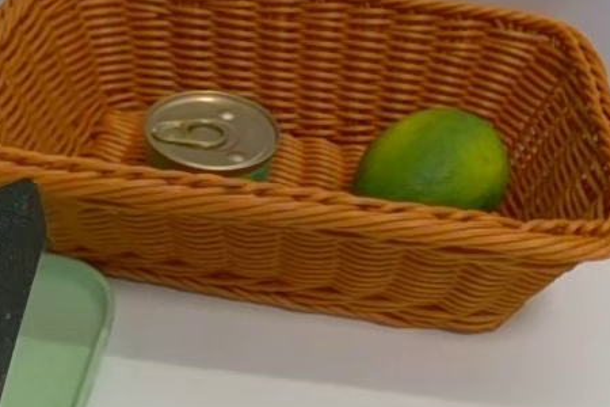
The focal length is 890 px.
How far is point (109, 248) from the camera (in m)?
0.401
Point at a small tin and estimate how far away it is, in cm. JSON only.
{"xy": [213, 133], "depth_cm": 43.7}
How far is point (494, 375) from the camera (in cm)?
41.5
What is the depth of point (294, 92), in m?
0.502
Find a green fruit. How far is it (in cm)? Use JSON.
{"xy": [435, 160], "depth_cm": 40.2}
